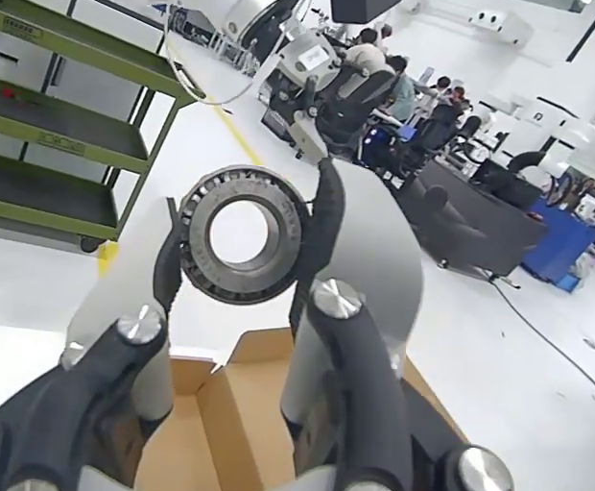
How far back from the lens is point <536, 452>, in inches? It's roughly 82.2 inches from the lens.
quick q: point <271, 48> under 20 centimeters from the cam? Nope
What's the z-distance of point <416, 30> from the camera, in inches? The camera is 246.5 inches from point <416, 30>.
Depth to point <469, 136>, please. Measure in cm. About 351.3 centimeters.
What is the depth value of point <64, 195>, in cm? Roughly 160.5 centimeters.
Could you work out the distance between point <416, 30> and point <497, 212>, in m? roughly 4.275 meters
